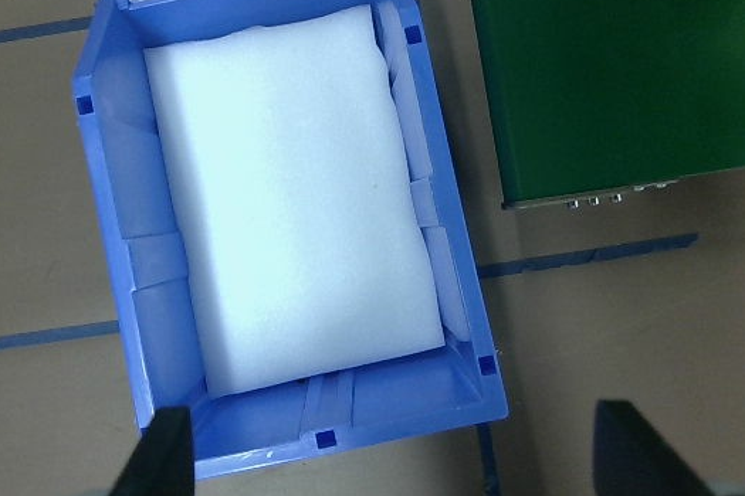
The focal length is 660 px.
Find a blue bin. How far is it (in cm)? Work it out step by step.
Pixel: (442, 389)
Opposite edges: (103, 243), (452, 168)
Apparent span = √((452 − 103)² + (243 − 168)²) = 357 px
Actual span ≈ 20.1 cm
Distance from the camera = focal length × actual span / apparent span = 660 × 20.1 / 357 = 37.2 cm
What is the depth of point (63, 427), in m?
0.505
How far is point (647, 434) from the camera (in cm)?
12.5
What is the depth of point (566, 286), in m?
0.497
